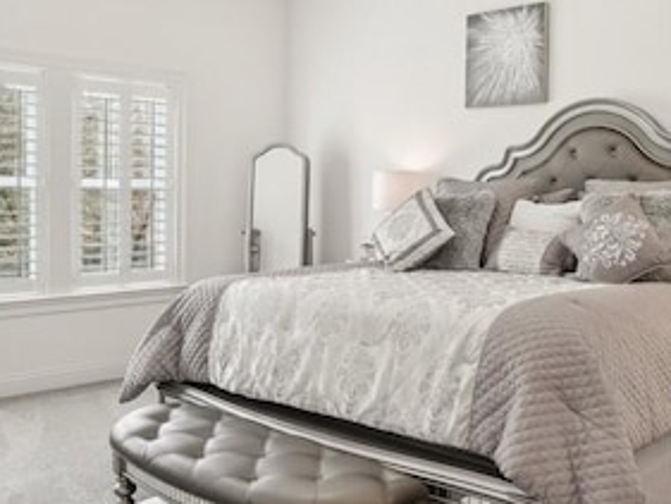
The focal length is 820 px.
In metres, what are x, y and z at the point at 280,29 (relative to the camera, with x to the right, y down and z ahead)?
(-0.42, -1.75, 6.38)

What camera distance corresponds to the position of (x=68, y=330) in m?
5.38

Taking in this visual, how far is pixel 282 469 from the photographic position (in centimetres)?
240

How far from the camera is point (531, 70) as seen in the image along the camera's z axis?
4723mm

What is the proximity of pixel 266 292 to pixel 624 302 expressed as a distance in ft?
4.35

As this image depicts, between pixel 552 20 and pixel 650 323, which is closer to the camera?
pixel 650 323

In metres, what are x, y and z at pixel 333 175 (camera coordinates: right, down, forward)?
(-0.01, -0.58, 6.14)

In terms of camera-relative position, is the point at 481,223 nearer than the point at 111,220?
Yes

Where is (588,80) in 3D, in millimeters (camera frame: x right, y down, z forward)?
(1438, -976, 4492)

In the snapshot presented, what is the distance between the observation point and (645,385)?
2506 millimetres

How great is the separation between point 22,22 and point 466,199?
2971 millimetres

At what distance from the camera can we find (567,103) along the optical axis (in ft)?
15.1

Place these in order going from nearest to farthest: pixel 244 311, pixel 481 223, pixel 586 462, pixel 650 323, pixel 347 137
pixel 586 462 < pixel 650 323 < pixel 244 311 < pixel 481 223 < pixel 347 137

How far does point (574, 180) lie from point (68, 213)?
316 cm

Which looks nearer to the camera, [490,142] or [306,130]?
[490,142]

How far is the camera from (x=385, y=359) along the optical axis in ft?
8.80

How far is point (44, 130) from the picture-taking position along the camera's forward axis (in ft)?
17.1

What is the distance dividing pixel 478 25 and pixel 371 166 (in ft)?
4.34

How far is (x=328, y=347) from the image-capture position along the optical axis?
2.88 metres

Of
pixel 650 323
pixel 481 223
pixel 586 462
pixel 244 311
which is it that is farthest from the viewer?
pixel 481 223

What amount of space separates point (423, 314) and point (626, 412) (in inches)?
26.9

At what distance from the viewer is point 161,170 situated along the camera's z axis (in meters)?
5.80

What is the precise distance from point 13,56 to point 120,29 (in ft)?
2.45
